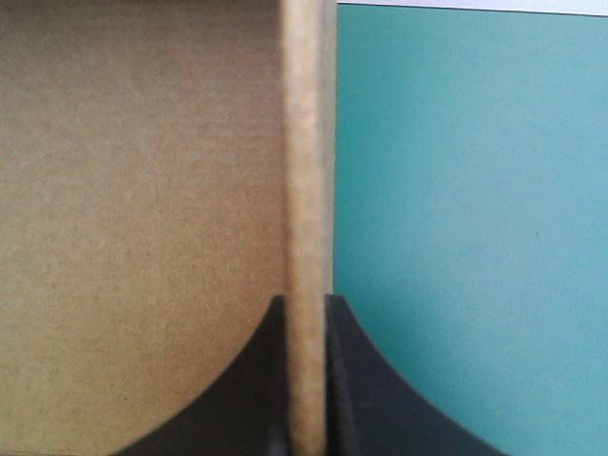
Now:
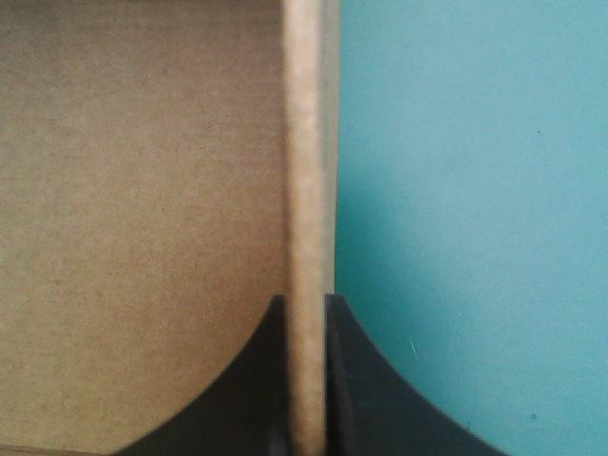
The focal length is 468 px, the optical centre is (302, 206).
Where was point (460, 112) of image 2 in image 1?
[472, 211]
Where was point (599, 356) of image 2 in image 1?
[578, 426]
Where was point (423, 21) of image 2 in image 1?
[447, 140]
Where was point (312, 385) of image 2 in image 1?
moved
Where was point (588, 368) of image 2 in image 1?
[568, 435]
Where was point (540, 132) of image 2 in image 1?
[536, 233]
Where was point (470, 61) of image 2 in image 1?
[482, 173]
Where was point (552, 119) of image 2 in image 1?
[546, 224]
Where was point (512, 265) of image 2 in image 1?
[507, 339]
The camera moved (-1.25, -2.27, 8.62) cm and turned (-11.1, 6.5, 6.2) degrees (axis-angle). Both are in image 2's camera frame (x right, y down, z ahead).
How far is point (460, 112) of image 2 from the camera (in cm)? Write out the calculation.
Same point in image 1: (472, 211)
Lens distortion: small
Without the rotation = (472, 211) rotated by (11.1, -6.5, -6.2) degrees = (411, 105)
Disparity in x = 411 − 460 = -49 px
Pixels from centre = 411 − 302 = 109 px
Depth = (focal length × move right − pixels from centre × move ahead) ÷ disparity = (468 × (-1.25) − 109 × 8.62) ÷ (-49) = (-585 − 939.58) ÷ (-49) = -1524.58 ÷ (-49) = 31.1 cm
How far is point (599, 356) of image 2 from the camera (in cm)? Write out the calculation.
Same point in image 1: (578, 426)
Lens distortion: small
Without the rotation = (578, 426) rotated by (11.1, -6.5, -6.2) degrees = (512, 290)
Disparity in x = 512 − 599 = -87 px
Pixels from centre = 512 − 302 = 210 px
Depth = (focal length × move right − pixels from centre × move ahead) ÷ disparity = (468 × (-1.25) − 210 × 8.62) ÷ (-87) = (-585 − 1810.2) ÷ (-87) = -2395.2 ÷ (-87) = 27.5 cm
